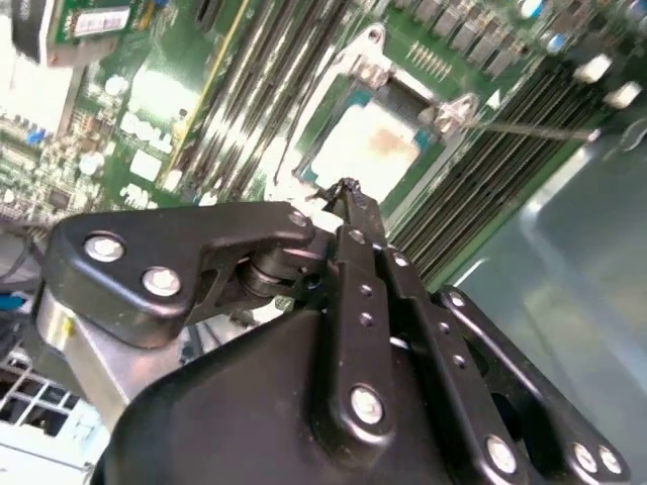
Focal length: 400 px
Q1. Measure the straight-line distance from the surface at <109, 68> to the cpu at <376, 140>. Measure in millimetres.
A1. about 132 millimetres

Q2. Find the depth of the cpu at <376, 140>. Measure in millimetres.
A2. about 197 millimetres

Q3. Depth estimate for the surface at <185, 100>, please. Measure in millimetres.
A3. about 196 millimetres

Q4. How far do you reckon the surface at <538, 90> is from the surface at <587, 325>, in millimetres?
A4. about 110 millimetres

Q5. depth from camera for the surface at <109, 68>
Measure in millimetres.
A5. about 188 millimetres

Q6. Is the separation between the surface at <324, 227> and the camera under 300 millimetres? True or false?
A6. true

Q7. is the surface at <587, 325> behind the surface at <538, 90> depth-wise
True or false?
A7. false

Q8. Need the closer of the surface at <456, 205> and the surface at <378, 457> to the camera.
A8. the surface at <378, 457>

